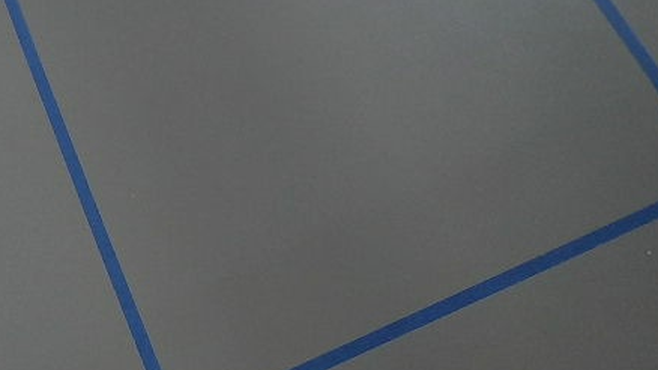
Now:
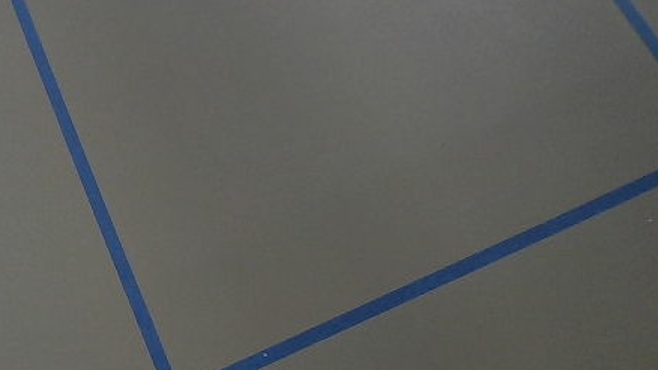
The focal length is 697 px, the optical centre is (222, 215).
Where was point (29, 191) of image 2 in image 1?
[31, 219]
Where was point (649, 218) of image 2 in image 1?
[649, 251]
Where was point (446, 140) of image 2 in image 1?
[447, 171]
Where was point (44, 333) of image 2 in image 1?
[46, 361]
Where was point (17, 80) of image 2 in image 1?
[19, 106]
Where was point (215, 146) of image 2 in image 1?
[216, 175]
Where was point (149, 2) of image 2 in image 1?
[150, 28]
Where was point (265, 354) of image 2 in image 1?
out of view
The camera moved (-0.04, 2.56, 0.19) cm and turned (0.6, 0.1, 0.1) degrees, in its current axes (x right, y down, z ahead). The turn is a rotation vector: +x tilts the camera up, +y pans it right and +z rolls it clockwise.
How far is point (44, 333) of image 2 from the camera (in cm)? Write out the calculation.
Match in image 1: (46, 361)
Lens distortion: small
With the camera's turn undone = (46, 361) rotated by (-0.6, -0.1, -0.1) degrees = (45, 369)
Parallax in y = 369 - 333 = 36 px
Pixels from centre = 369 - 215 = 154 px
Depth = (focal length * move down - pixels from centre * move ahead) / parallax = (697 * 2.56 - 154 * 0.19) / 36 = (1784.32 - 29.26) / 36 = 1755.06 / 36 = 48.8 cm
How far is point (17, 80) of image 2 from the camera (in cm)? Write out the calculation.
Match in image 1: (19, 106)
Lens distortion: small
With the camera's turn undone = (19, 106) rotated by (-0.6, -0.1, -0.1) degrees = (18, 114)
Parallax in y = 114 - 80 = 34 px
Pixels from centre = 114 - 215 = -101 px
Depth = (focal length * move down - pixels from centre * move ahead) / parallax = (697 * 2.56 - (-101) * 0.19) / 34 = (1784.32 - (-19.19)) / 34 = 1803.51 / 34 = 53.0 cm
